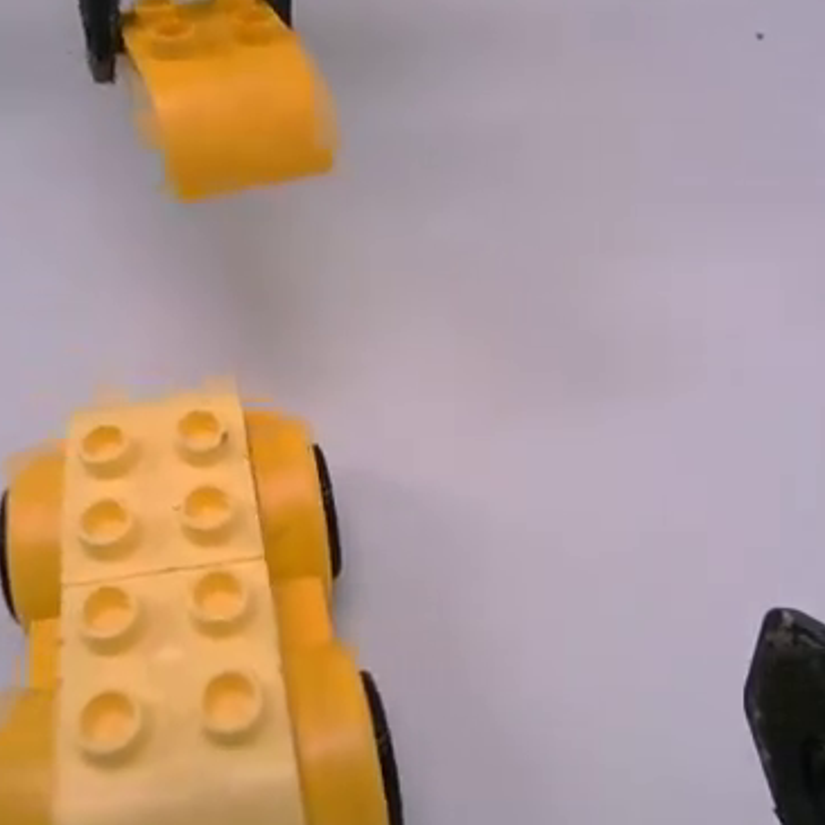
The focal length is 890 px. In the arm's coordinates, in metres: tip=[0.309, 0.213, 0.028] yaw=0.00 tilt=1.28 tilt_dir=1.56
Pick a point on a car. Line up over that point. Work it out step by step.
Car: at (181, 647)
Where the gripper would land: (319, 791)
Gap right in the picture ≈ -0.020 m
Gap up in the picture ≈ 0.018 m
Picture right, in the arm's axes = (cos(yaw), sin(yaw)) = (cos(0.00), sin(0.00)) = (1.000, 0.000)
Picture up, in the arm's axes = (-sin(yaw), cos(yaw)) = (0.000, 1.000)
Move = gap right × picture right + gap up × picture up = -0.020 × (1.000, 0.000) + 0.018 × (0.000, 1.000) = (-0.020, 0.018) m
New position = tip + move = (0.309, 0.213) + (-0.020, 0.018) = (0.289, 0.231) m
Distance to move = √((-0.020)² + 0.018²) = 0.027 m
Lined up already (within 0.02 m)? 0.027 ≥ 0.02, so no
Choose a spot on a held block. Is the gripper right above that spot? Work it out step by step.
Held block: at (231, 105)
Where the gripper would land: (319, 791)
Gap right in the picture ≈ -0.016 m
Gap up in the picture ≈ 0.105 m
Picture right, in the arm's axes = (cos(yaw), sin(yaw)) = (cos(0.00), sin(0.00)) = (1.000, 0.000)
Picture up, in the arm's axes = (-sin(yaw), cos(yaw)) = (0.000, 1.000)
Move = gap right × picture right + gap up × picture up = -0.016 × (1.000, 0.000) + 0.105 × (0.000, 1.000) = (-0.016, 0.105) m
New position = tip + move = (0.309, 0.213) + (-0.016, 0.105) = (0.293, 0.318) m
Distance to move = √((-0.016)² + 0.105²) = 0.106 m
Lined up (within 0.02 m)? 0.106 ≥ 0.02, so no
